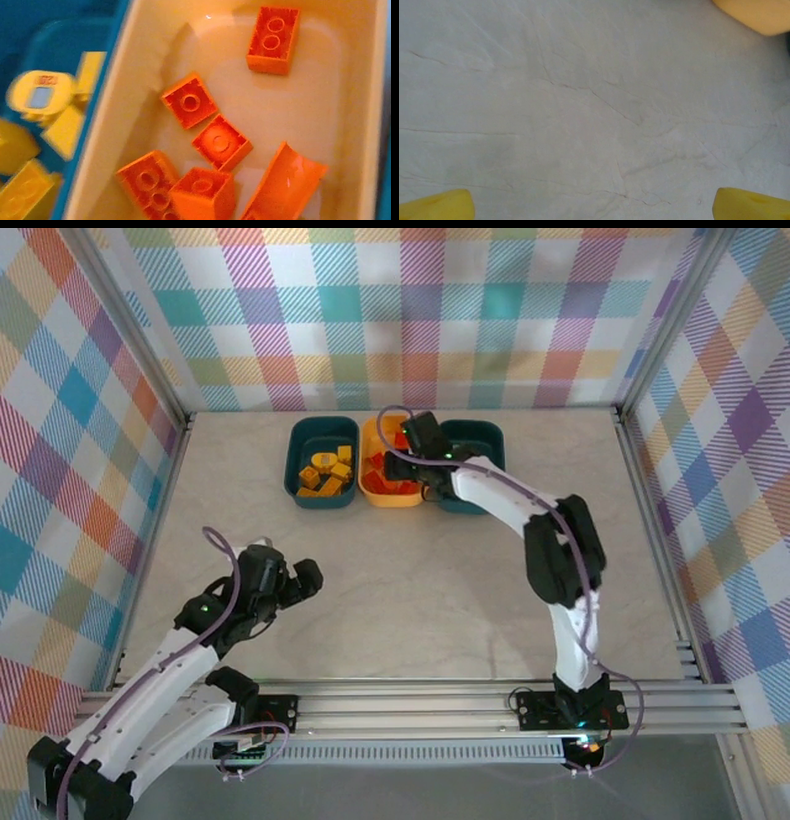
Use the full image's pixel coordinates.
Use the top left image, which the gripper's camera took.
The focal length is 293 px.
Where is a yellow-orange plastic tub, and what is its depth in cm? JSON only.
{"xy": [118, 119], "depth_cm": 19.5}
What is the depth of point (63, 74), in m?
0.239
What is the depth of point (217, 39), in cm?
25.2
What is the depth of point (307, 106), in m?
0.219
